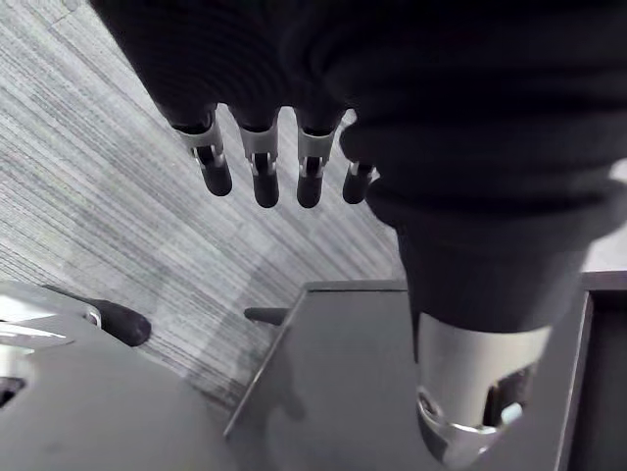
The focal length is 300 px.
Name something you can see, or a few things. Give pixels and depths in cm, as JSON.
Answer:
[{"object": "striped grey floor", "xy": [89, 195], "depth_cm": 52.4}]

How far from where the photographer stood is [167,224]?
0.593 metres

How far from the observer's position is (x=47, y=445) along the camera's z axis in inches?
4.67

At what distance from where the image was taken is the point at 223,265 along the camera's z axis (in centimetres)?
65.6

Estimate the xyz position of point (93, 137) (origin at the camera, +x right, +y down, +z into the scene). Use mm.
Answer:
(-408, -188, 529)

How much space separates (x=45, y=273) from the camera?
1.596ft

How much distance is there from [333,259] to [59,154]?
0.612 m

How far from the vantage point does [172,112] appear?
9.4 cm

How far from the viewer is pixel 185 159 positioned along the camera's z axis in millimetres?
617

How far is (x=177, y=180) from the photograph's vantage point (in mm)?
607

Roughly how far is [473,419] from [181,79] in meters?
0.106

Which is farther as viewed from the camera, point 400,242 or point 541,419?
point 541,419

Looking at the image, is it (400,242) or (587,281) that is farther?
(587,281)

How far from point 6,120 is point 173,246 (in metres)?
0.318

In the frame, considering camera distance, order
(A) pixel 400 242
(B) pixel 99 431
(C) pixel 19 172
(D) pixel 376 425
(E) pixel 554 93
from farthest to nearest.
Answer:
1. (C) pixel 19 172
2. (D) pixel 376 425
3. (B) pixel 99 431
4. (A) pixel 400 242
5. (E) pixel 554 93

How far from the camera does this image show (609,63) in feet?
0.120

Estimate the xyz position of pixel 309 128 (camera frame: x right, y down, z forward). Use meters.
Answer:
(-0.005, -0.045, 0.115)

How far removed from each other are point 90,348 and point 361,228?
731 mm
